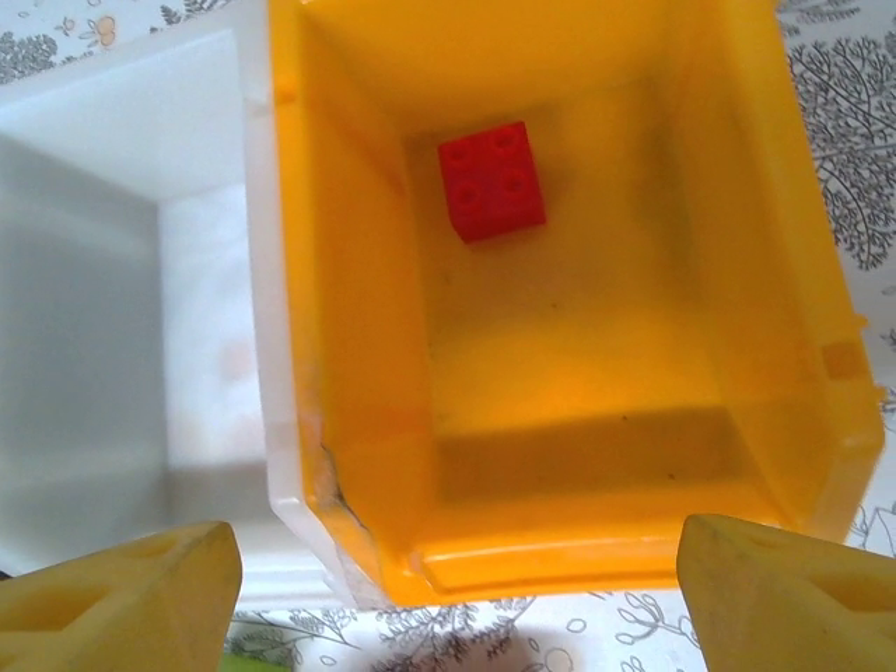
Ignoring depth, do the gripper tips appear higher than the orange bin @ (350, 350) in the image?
No.
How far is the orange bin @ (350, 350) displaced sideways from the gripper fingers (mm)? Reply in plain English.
Measured sideways from the fingers, the position of the orange bin @ (350, 350) is 28 millimeters to the left.
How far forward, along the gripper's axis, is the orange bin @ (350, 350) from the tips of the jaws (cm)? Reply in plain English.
The approach-axis offset between the TCP and the orange bin @ (350, 350) is 6.2 centimeters.
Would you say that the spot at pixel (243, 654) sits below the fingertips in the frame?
Yes.
